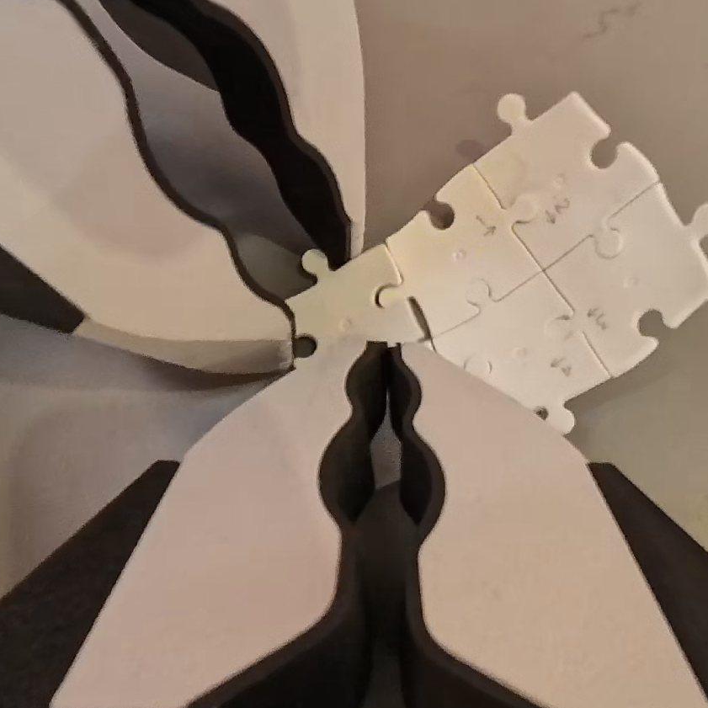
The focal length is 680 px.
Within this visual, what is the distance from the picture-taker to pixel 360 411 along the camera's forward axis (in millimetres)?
107

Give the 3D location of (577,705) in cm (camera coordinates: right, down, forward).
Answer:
(2.2, 3.4, 6.1)

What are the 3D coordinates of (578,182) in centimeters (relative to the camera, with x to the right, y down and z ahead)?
(4.6, -3.4, 13.7)

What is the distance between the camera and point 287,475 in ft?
0.301

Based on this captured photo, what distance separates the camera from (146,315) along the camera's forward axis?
0.105m

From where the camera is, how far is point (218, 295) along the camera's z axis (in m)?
0.114

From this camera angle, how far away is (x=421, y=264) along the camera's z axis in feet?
0.491

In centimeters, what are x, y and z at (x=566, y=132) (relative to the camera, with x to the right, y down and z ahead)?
(4.3, -4.4, 13.7)

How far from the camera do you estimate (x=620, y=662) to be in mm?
65

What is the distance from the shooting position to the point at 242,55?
111 millimetres

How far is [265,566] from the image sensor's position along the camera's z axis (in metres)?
0.077

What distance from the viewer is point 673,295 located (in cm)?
12.8
